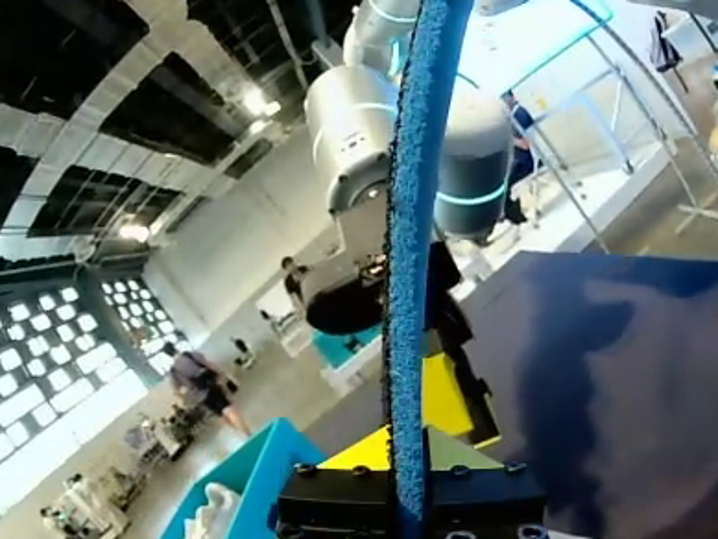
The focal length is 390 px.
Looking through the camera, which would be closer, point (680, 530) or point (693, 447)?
point (680, 530)

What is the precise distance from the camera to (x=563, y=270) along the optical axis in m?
0.672

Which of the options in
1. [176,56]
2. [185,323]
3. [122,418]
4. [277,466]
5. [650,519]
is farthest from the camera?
[185,323]

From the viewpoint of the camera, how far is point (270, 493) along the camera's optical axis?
0.479 m

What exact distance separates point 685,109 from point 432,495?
3.242 meters

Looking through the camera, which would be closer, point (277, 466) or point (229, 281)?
point (277, 466)

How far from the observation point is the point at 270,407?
5461 mm

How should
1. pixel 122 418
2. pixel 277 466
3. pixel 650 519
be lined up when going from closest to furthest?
pixel 650 519
pixel 277 466
pixel 122 418

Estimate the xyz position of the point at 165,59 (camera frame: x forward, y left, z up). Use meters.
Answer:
(4.939, 3.142, 3.232)

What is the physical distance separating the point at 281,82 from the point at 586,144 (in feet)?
19.877

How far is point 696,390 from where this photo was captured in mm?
235

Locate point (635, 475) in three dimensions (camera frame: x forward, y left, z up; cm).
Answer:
(22.4, -21.8, -16.9)

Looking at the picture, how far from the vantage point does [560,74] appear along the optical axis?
2.857m

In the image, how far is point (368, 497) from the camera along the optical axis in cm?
7.3

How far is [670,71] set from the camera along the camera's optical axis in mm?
1857

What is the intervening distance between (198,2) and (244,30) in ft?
4.193

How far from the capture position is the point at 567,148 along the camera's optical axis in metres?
3.569

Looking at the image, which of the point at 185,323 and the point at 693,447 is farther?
the point at 185,323

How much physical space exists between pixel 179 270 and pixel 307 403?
15.446 ft

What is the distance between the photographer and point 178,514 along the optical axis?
598 millimetres

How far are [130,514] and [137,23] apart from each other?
7.977 m

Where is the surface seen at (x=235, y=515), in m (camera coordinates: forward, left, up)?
(0.392, 0.162, -0.295)

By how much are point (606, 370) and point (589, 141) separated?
363.9cm
